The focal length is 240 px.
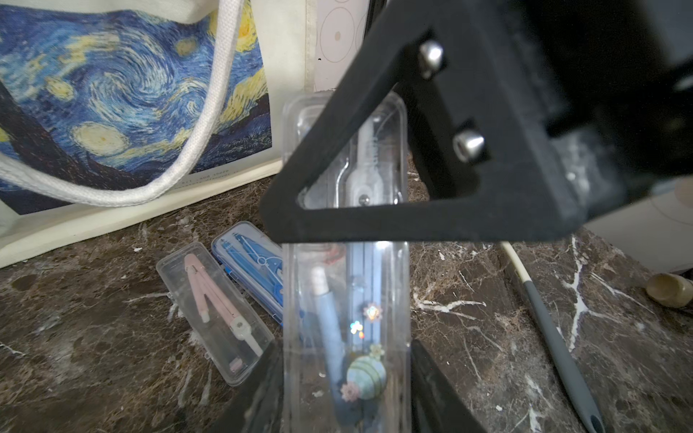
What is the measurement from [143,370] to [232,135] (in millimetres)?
212

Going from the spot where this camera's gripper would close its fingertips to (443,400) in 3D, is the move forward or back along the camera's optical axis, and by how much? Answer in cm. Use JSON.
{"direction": "back", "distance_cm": 3.1}

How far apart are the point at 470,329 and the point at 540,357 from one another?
72 mm

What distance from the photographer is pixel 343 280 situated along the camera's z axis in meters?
0.084

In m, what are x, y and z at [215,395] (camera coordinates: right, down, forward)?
(-0.100, 0.132, 0.189)

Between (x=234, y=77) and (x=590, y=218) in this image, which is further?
(x=234, y=77)

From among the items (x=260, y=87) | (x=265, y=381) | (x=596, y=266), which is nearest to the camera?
(x=265, y=381)

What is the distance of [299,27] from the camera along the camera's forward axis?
0.811 feet

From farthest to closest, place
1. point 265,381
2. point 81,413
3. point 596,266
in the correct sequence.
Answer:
point 596,266, point 81,413, point 265,381

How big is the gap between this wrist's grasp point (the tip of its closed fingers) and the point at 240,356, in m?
0.148

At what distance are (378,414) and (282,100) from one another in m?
0.287

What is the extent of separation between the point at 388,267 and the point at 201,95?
0.236m

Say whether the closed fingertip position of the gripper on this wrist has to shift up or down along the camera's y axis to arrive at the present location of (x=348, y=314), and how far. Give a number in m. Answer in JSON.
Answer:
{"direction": "up", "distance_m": 0.019}

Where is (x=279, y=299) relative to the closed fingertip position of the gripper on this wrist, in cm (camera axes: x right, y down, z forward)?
(-6.1, 2.3, 13.4)

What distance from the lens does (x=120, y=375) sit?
19.0 centimetres

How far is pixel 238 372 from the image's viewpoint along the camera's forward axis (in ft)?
0.636

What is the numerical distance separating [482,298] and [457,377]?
0.094 metres

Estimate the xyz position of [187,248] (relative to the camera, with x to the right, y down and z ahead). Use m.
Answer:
(-0.161, 0.032, 0.251)

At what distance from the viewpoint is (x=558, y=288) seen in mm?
304

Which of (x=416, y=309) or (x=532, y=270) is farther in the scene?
(x=532, y=270)

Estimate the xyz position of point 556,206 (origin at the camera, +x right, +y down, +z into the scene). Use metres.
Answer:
(0.043, -0.002, 0.049)

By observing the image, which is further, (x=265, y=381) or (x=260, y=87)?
(x=260, y=87)

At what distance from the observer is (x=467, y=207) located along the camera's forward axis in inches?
2.23

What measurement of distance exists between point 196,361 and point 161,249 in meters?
0.125

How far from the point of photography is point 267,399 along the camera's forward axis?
0.234 feet

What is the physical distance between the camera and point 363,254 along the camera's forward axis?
0.083 m

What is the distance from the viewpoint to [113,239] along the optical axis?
10.35 inches
